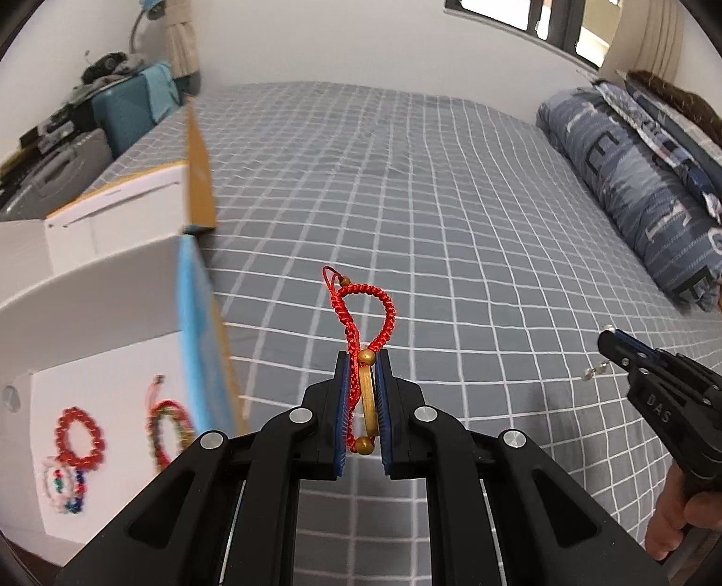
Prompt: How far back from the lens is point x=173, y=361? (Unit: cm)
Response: 24.3 cm.

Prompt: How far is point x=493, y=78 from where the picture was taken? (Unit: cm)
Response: 78.5 cm.

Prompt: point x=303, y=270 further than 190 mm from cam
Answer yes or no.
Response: Yes.

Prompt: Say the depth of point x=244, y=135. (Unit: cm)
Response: 64.8 cm.

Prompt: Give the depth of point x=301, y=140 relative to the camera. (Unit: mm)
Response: 636 mm.

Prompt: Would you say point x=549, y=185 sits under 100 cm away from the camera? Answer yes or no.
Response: Yes.

